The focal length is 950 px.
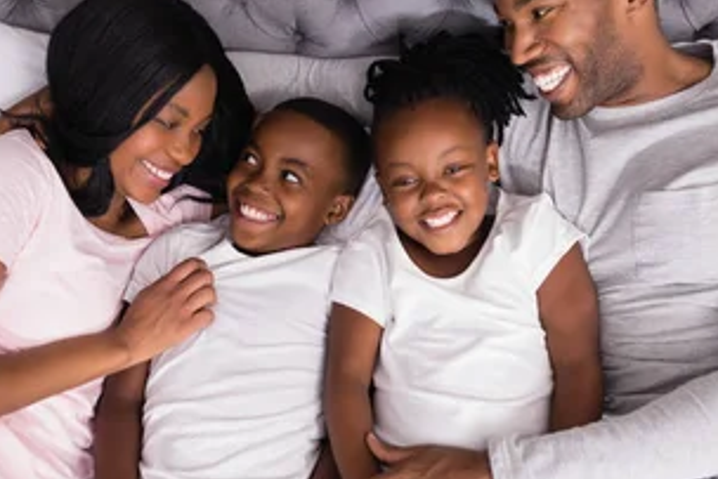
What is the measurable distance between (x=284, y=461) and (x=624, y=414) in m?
0.46

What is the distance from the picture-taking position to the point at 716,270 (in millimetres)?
1331

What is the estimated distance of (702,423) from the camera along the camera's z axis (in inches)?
46.3

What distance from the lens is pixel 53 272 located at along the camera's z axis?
126 cm

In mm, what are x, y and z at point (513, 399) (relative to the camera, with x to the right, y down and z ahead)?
(204, 213, 1268)

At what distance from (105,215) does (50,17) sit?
422 mm

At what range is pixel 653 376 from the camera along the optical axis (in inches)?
52.4

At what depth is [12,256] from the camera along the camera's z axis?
1.17 metres

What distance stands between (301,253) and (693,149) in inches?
22.8

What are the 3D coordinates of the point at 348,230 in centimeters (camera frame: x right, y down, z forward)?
(-2, -1, 145)

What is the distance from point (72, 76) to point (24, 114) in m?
0.14

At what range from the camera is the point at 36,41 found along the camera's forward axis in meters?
1.53

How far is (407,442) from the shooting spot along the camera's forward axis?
4.14ft

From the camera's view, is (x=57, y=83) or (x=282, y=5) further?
(x=282, y=5)

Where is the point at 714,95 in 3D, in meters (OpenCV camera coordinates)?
(0.52, -0.21, 1.42)

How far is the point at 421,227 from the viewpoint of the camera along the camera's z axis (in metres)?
1.33

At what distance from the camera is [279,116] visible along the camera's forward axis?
1402 mm

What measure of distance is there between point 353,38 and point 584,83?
1.38 feet

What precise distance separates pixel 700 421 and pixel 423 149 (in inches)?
19.5

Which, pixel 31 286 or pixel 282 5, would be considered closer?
pixel 31 286
